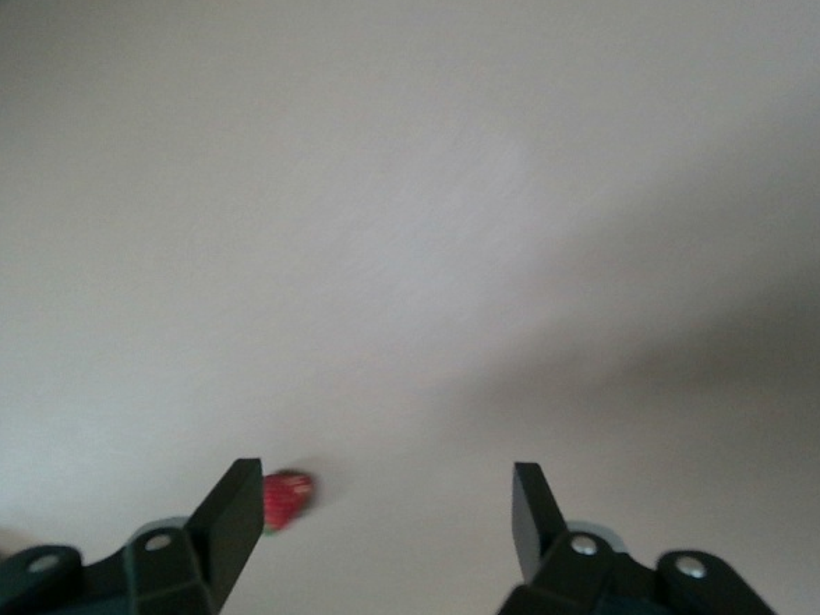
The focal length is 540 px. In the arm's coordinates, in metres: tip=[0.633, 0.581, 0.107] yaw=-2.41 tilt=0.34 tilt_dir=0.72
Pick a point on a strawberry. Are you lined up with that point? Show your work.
Strawberry: at (287, 488)
Where the gripper would land: (479, 378)
Gap right in the picture ≈ -0.114 m
Gap up in the picture ≈ -0.074 m
Picture right, in the arm's axes = (cos(yaw), sin(yaw)) = (cos(-2.41), sin(-2.41)) = (-0.744, -0.668)
Picture up, in the arm's axes = (-sin(yaw), cos(yaw)) = (0.668, -0.744)
Move = gap right · picture right + gap up · picture up = -0.114 · (-0.744, -0.668) + (-0.074) · (0.668, -0.744) = (0.035, 0.131) m
Goal = tip + move = (0.633, 0.581) + (0.035, 0.131) = (0.668, 0.712) m
Length of the move = √(0.035² + 0.131²) = 0.136 m
Lined up (within 0.02 m)? 0.136 ≥ 0.02, so no
